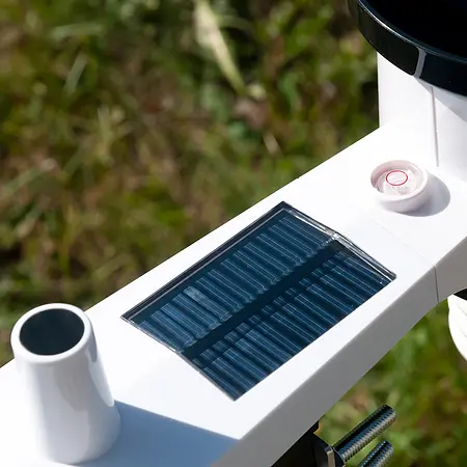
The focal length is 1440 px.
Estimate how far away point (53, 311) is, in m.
0.39
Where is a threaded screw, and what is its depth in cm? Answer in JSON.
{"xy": [365, 433], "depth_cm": 47.3}
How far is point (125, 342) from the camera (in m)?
0.44
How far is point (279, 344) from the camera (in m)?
0.44
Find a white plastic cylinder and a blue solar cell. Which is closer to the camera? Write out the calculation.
White plastic cylinder: pixel (63, 384), depth ≈ 38.4 cm
Blue solar cell: pixel (259, 298), depth ≈ 45.0 cm
Compare the depths: 38.4 < 45.0
Closer: white plastic cylinder
